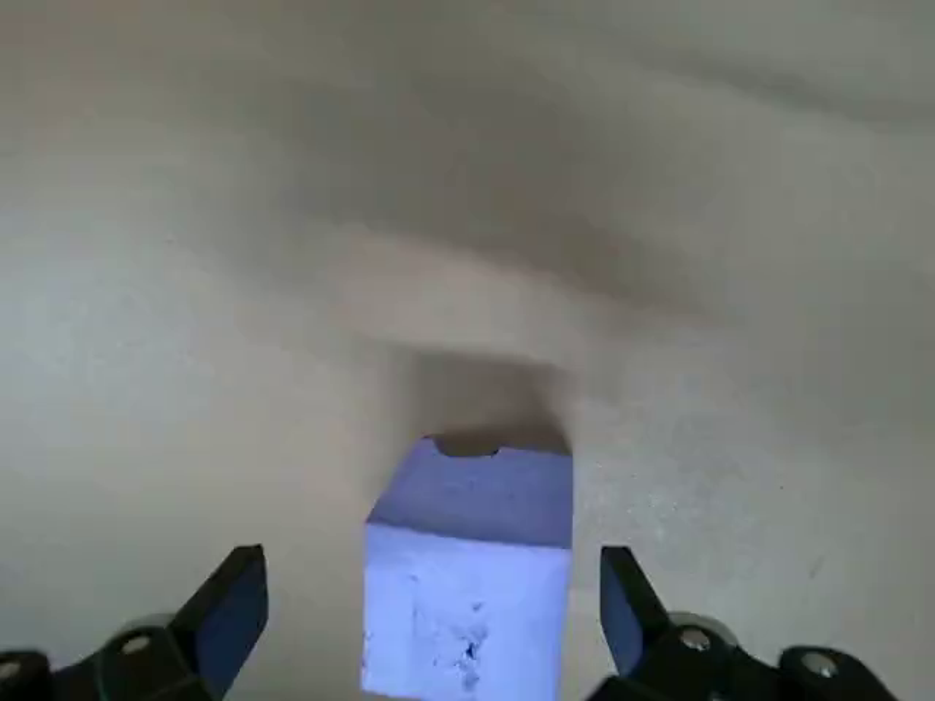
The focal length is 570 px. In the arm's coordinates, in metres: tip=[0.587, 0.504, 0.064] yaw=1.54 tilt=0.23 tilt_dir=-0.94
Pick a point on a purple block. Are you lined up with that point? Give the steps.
Purple block: pixel (469, 598)
Spot straight below the gripper: (438, 551)
Offset right in the picture ≈ 0.011 m
Offset up in the picture ≈ -0.006 m
Picture right, in the arm's axes = (cos(yaw), sin(yaw)) = (cos(1.54), sin(1.54)) = (0.031, 1.000)
Picture up, in the arm's axes = (-sin(yaw), cos(yaw)) = (-1.000, 0.031)
Move = offset right × picture right + offset up × picture up = 0.011 × (0.031, 1.000) + (-0.006) × (-1.000, 0.031) = (0.006, 0.011) m
Target = tip + move = (0.587, 0.504) + (0.006, 0.011) = (0.593, 0.515) m
Length of the move = √(0.006² + 0.011²) = 0.013 m
Lined up (within 0.02 m)? 0.013 < 0.02, so yes
